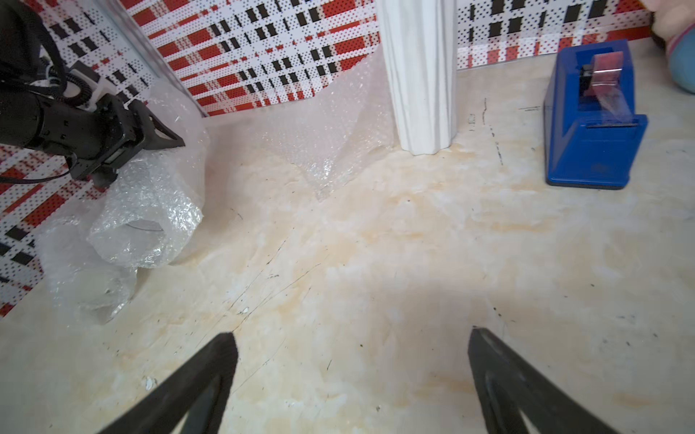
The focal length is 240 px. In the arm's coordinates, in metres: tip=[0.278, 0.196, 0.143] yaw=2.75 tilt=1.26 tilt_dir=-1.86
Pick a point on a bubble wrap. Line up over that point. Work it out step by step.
Bubble wrap: at (160, 190)
Going straight down, the gripper lands at: (405, 411)
Gap right in the picture ≈ -0.272 m
Gap up in the picture ≈ 0.213 m
Picture right, in the arm's axes = (cos(yaw), sin(yaw)) = (cos(2.75), sin(2.75)) = (-0.924, 0.382)
Picture up, in the arm's axes = (-sin(yaw), cos(yaw)) = (-0.382, -0.924)
Move = gap right × picture right + gap up × picture up = -0.272 × (-0.924, 0.382) + 0.213 × (-0.382, -0.924) = (0.170, -0.301) m
New position = tip + move = (0.278, 0.196) + (0.170, -0.301) = (0.448, -0.105) m
Distance to move = √(0.170² + (-0.301)²) = 0.346 m
Lined up already (within 0.02 m)? 0.346 ≥ 0.02, so no
